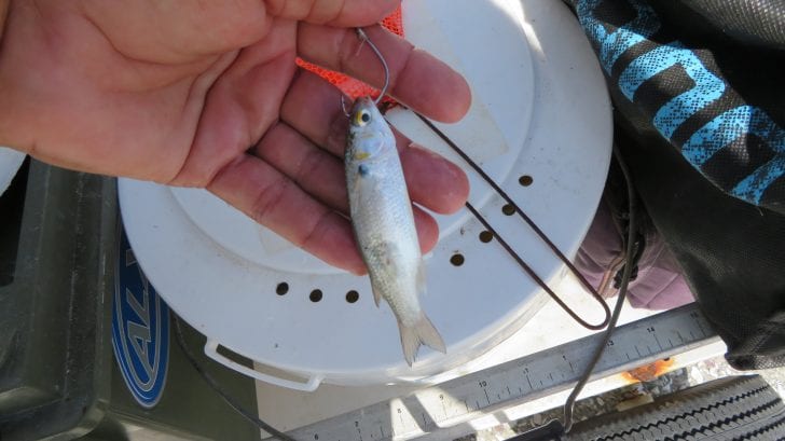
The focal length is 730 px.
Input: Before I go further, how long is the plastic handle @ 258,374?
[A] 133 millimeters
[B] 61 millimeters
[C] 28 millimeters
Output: [B]
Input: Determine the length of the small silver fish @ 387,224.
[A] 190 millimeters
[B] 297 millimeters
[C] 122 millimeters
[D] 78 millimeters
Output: [C]
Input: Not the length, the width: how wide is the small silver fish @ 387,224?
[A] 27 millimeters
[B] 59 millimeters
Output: [A]
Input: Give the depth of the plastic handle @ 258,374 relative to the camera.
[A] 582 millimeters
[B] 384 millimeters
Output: [B]
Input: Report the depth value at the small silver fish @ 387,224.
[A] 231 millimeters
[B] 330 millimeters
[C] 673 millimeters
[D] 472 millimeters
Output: [B]
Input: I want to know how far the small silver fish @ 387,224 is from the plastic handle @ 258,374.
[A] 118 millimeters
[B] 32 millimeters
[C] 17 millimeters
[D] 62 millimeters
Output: [A]
